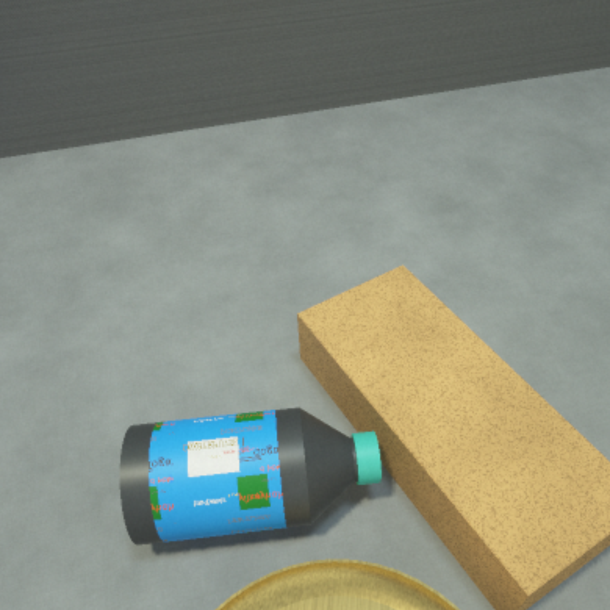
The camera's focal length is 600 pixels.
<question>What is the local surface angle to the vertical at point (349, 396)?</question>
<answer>0 degrees</answer>
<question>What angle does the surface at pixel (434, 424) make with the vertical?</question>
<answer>90 degrees</answer>
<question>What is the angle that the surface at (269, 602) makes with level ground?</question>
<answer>26 degrees</answer>
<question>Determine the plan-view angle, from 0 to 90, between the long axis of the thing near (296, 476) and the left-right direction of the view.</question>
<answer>5 degrees</answer>
